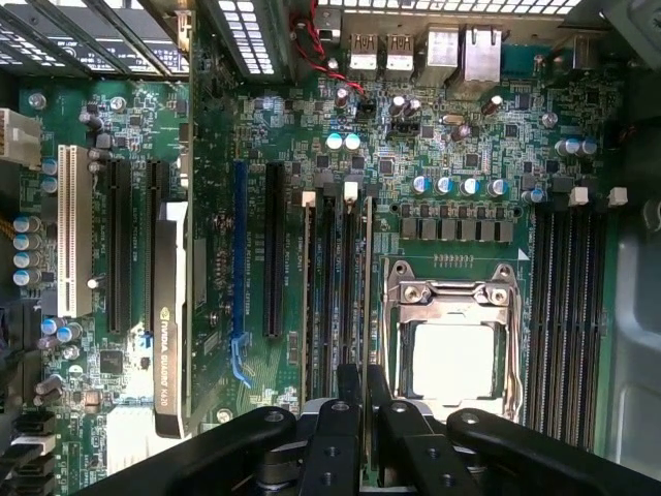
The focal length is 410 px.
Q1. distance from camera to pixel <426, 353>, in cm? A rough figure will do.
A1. 21 cm

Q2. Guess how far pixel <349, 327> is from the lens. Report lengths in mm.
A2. 215 mm

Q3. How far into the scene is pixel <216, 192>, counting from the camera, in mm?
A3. 172 mm

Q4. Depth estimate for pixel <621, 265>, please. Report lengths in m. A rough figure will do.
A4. 0.22 m

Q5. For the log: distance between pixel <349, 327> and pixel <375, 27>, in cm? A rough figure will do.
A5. 15 cm

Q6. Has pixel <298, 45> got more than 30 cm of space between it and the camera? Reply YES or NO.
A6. NO

